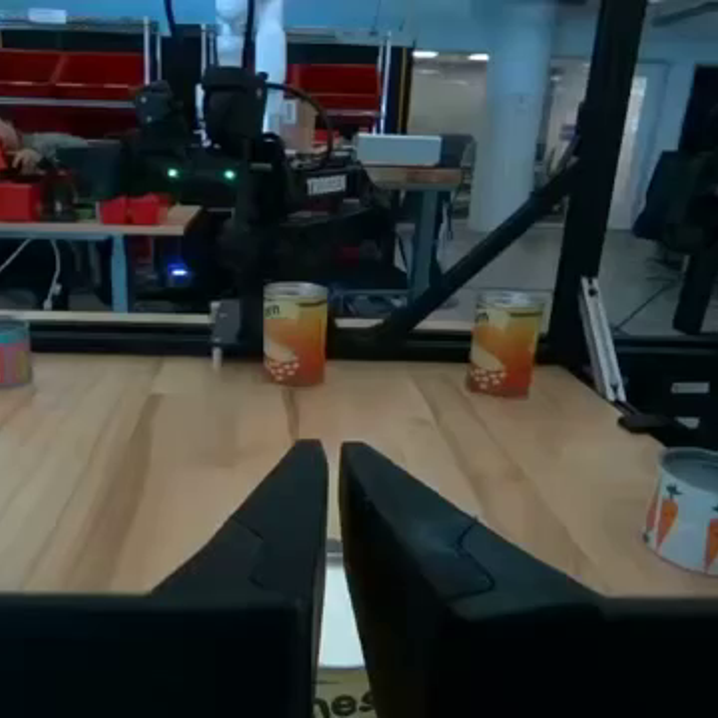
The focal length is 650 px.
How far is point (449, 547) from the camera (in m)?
0.069
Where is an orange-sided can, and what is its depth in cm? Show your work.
Pixel: (294, 316)
Endpoints: (295, 284), (295, 385)
Size in pixels = 385 - 284 = 101 px
Real size ≈ 10.6 cm
Depth = focal length · real size / size in pixels = 650 · 10.6 / 101 = 68.2 cm
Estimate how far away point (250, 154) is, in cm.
65.5
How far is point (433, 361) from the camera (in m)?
0.778
